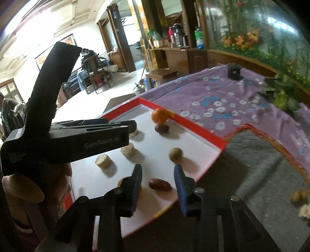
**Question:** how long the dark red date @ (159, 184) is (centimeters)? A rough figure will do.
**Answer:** approx. 3 centimeters

